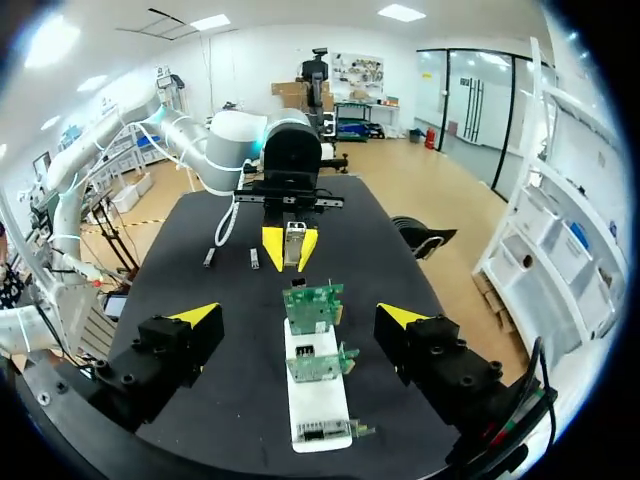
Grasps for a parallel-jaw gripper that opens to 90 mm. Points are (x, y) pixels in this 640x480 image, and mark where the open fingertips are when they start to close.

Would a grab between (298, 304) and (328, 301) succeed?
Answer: No

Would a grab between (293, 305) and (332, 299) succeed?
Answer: No

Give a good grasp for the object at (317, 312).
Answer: [[275, 306], [349, 298]]

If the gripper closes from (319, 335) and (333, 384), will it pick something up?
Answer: Yes

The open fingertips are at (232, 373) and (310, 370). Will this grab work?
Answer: No

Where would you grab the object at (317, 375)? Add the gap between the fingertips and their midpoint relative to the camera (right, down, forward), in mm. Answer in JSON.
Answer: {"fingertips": [[276, 362], [365, 357]], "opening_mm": 88, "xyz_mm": [14, 124, 176]}

